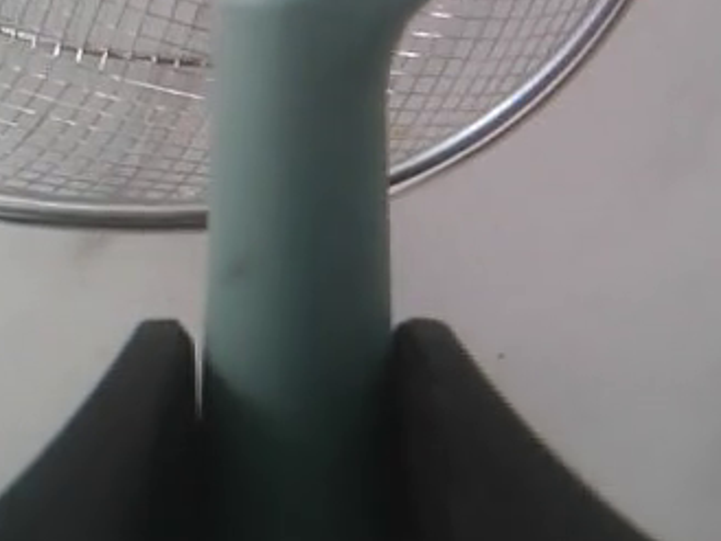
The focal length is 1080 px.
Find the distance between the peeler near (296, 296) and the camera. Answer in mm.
106 mm

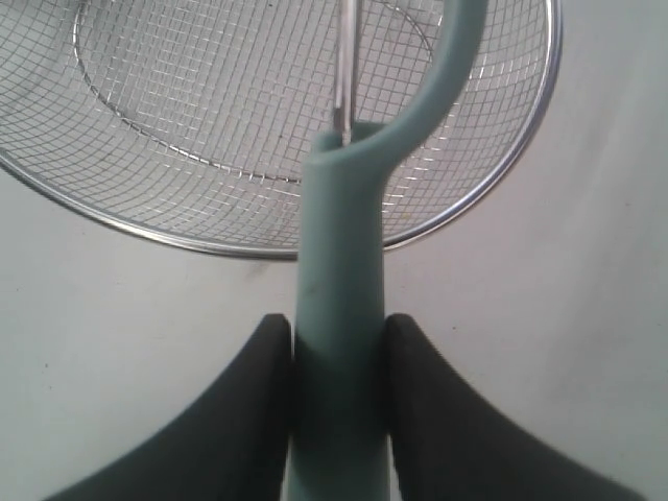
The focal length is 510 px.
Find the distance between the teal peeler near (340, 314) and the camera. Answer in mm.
105 mm

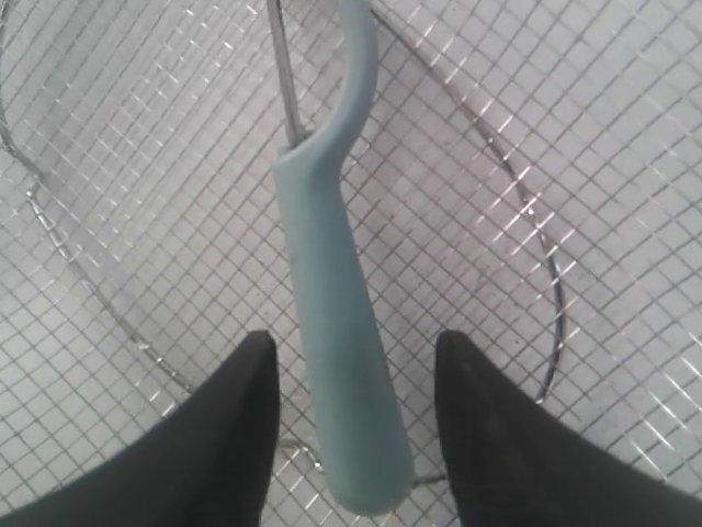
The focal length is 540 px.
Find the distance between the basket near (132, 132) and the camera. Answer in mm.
179 mm

